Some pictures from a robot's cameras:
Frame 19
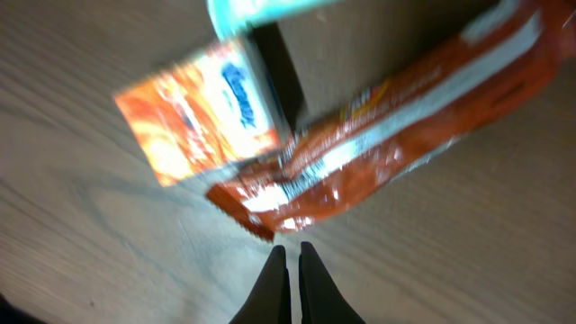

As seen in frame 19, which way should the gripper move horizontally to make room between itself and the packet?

left

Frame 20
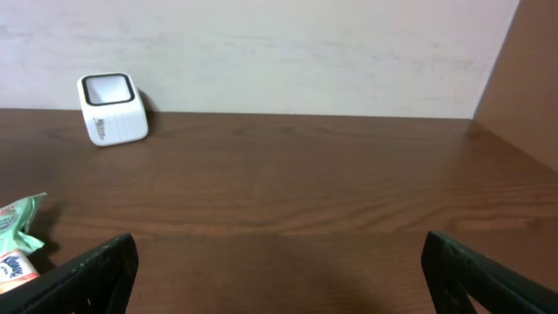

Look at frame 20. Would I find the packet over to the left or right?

left

